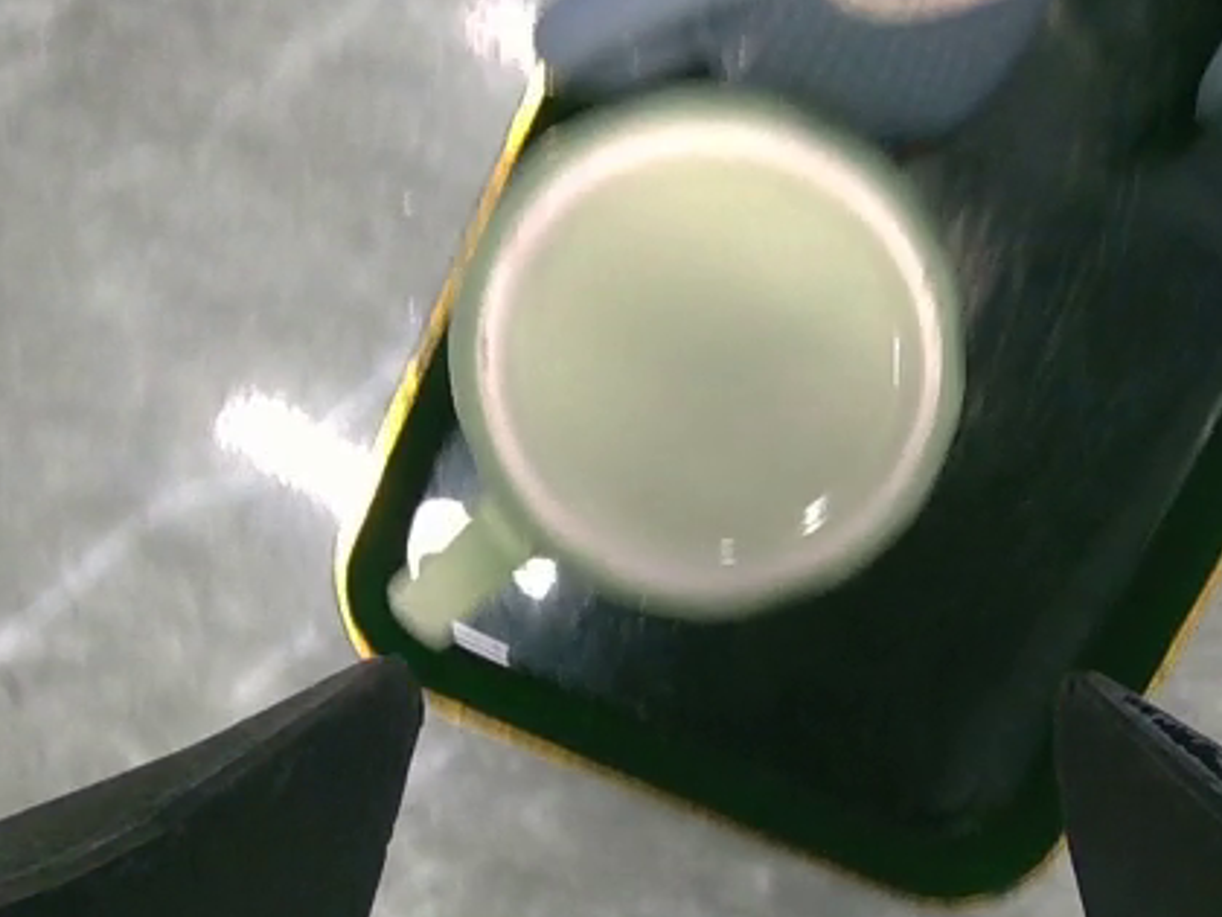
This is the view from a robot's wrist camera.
<question>Can I get the width of the pale green mug at (708,359)? Use a full sentence.</question>
<answer>A grasp on the pale green mug at (708,359) requires a jaw opening of about 79 millimetres.</answer>
<question>Say how far the pale green mug at (708,359) is from the black tray at (1072,490). Use a full sentence.</question>
<answer>distance from the pale green mug at (708,359) to the black tray at (1072,490) is roughly 132 millimetres</answer>
<question>What depth does the camera see the pale green mug at (708,359) at? Use a full sentence.</question>
<answer>The photo places the pale green mug at (708,359) at a depth of 173 millimetres.</answer>
<question>What's the camera depth reading for the black tray at (1072,490)? Use a full sentence.</question>
<answer>In camera coordinates, the black tray at (1072,490) has a depth of 275 millimetres.</answer>
